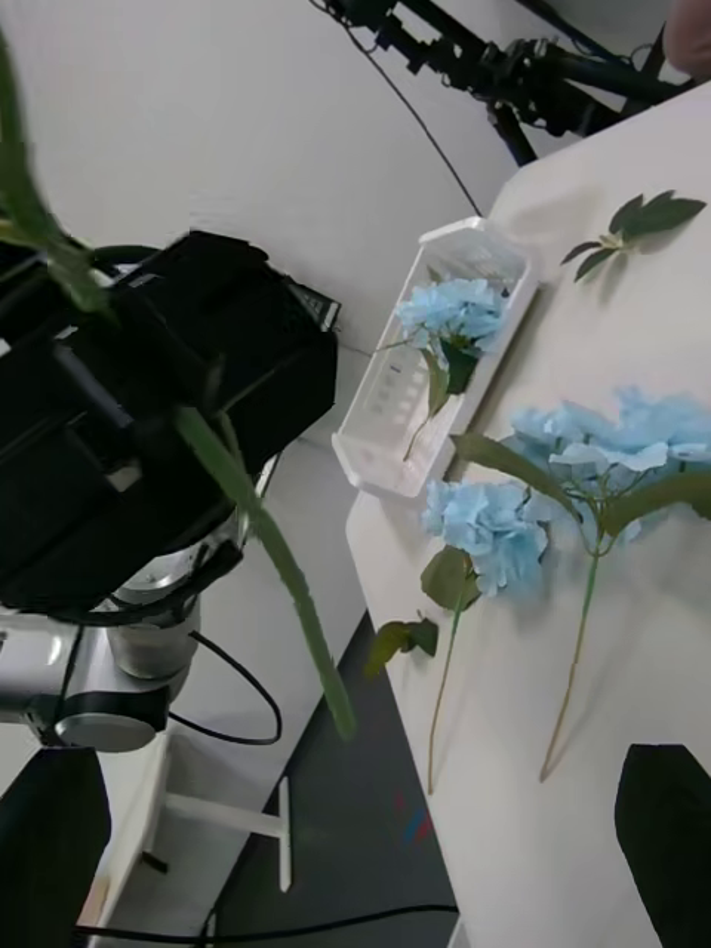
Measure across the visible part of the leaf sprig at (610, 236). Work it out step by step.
Real size: about 13.7 cm
Edges: (561, 263), (682, 198)
Apparent size = sqrt((682 - 561)^2 + (263 - 198)^2) = 137 px
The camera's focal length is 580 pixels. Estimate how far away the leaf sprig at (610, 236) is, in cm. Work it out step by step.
Distance from the camera = focal length * real size / apparent size = 580 * 13.7 / 137 = 58.0 cm
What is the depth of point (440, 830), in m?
0.52
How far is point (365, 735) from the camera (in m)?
2.49
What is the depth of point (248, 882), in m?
3.14
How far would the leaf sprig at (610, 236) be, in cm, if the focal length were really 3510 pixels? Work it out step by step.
Distance from the camera = focal length * real size / apparent size = 3510 * 13.7 / 137 = 351.0 cm
